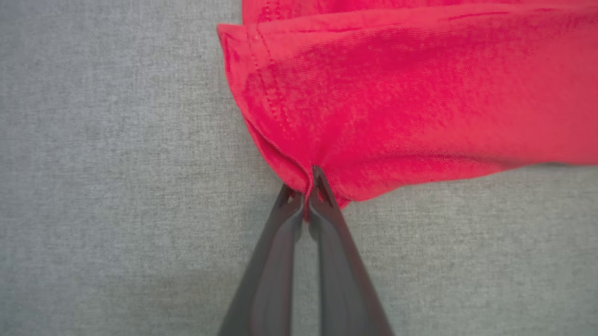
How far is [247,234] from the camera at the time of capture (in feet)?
0.333

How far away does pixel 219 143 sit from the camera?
0.103 metres

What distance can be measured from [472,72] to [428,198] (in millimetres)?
59

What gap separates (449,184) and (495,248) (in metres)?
0.037

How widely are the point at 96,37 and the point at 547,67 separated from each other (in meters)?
0.217

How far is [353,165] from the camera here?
0.099 meters

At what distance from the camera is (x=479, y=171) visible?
0.099 m

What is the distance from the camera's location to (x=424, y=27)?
93mm

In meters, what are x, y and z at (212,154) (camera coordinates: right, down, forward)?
(-0.039, -0.003, 0.103)

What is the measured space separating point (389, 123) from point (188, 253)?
0.106 metres

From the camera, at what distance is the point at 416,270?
0.100 metres

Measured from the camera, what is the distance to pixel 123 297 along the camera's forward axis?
0.103m

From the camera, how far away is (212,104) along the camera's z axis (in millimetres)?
104

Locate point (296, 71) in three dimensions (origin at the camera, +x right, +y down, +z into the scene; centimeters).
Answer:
(-0.1, -3.8, 9.6)

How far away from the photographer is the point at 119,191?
0.338ft

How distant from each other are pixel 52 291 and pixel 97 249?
3.5cm

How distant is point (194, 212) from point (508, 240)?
0.466 feet

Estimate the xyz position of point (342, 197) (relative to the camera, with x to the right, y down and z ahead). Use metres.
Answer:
(0.019, 0.016, 0.099)
